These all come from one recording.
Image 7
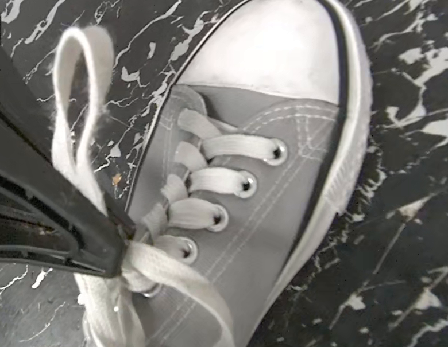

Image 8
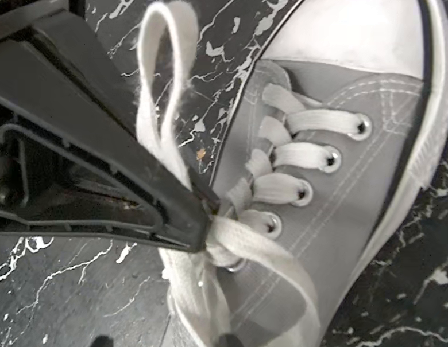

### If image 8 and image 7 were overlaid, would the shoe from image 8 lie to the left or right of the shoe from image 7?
right

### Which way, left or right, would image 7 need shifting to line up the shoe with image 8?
right

